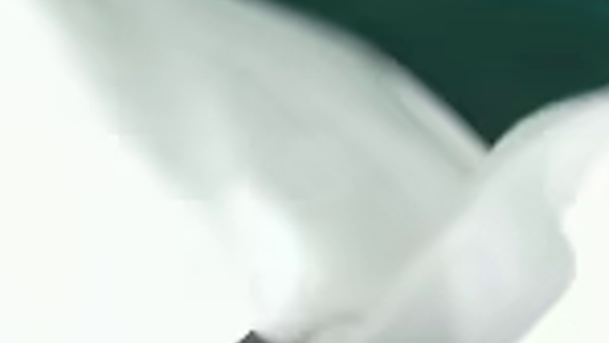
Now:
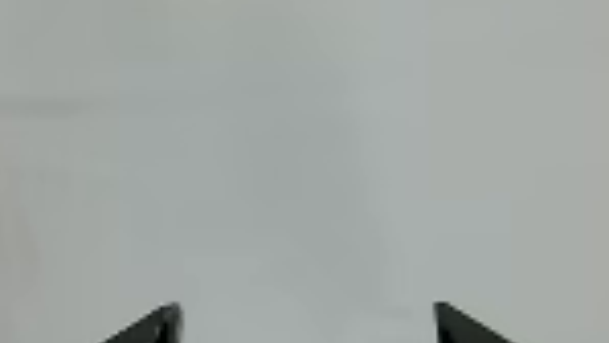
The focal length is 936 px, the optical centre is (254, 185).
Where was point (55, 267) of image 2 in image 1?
out of view
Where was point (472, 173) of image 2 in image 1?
out of view
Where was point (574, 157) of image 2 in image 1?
out of view
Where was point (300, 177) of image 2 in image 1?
out of view
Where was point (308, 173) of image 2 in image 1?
out of view
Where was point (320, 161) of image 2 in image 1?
out of view
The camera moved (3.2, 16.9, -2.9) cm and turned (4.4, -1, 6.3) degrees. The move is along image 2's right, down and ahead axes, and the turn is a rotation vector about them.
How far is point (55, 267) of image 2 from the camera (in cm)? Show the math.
Match in image 1: out of view, so can't triangulate
Depth ≈ 39.8 cm
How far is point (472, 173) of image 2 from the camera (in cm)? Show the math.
Match in image 1: out of view, so can't triangulate
Depth ≈ 31.1 cm
